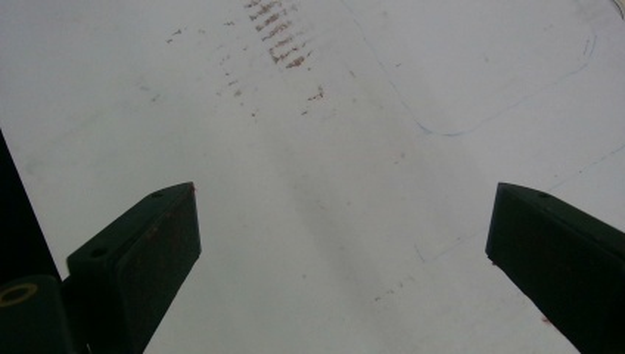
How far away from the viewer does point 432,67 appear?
0.267 metres

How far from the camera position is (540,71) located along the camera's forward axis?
26.6 centimetres

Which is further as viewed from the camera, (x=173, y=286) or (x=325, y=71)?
(x=325, y=71)

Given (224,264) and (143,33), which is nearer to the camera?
(224,264)

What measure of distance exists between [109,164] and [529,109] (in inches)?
13.53

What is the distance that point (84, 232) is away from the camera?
0.247 metres

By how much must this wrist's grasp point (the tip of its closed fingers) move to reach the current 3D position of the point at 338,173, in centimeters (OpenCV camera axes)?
(1.2, -0.9, 14.1)

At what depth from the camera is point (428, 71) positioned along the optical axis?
26.6 centimetres

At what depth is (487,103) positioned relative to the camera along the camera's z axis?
0.262 metres

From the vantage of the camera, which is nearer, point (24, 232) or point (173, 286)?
point (173, 286)

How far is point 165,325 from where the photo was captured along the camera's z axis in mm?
237

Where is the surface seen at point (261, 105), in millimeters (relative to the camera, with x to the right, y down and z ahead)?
(-41, -58, 262)

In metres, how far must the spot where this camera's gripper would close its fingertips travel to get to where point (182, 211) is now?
0.052

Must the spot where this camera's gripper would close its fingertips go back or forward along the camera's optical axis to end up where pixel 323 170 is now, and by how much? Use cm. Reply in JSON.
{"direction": "forward", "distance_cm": 14.2}

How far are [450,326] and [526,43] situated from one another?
0.790 ft

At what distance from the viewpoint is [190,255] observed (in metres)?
0.088

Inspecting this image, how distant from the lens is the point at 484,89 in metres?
0.264

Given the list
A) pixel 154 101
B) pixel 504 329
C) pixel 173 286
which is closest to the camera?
pixel 173 286

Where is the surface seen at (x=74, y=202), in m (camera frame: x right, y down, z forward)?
(-0.187, 0.021, 0.250)

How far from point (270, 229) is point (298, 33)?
0.165m

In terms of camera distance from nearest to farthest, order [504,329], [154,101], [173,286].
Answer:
[173,286], [504,329], [154,101]

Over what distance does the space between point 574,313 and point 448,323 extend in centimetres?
19.2

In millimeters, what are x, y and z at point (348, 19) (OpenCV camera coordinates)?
(31, -134, 273)

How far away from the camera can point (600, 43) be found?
27.0 centimetres

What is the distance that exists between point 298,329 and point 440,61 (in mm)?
243

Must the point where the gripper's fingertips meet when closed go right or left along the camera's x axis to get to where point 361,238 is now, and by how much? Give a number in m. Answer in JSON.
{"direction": "right", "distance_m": 0.029}

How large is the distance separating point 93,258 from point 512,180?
0.915 feet
